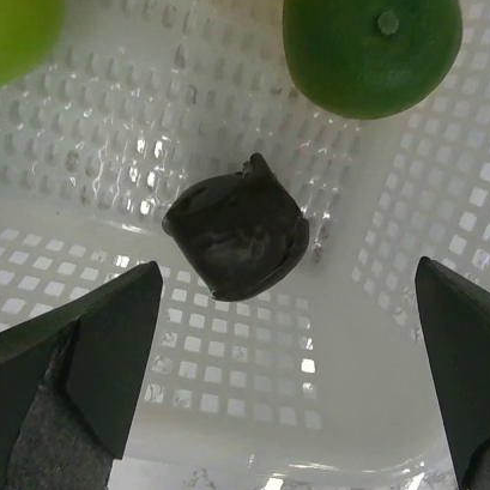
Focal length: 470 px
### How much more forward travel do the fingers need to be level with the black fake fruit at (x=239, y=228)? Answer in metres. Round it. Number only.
0.04

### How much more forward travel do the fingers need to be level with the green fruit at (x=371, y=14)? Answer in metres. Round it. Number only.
0.08

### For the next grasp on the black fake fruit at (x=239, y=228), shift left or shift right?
left

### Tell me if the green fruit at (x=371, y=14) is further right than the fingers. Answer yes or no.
Yes

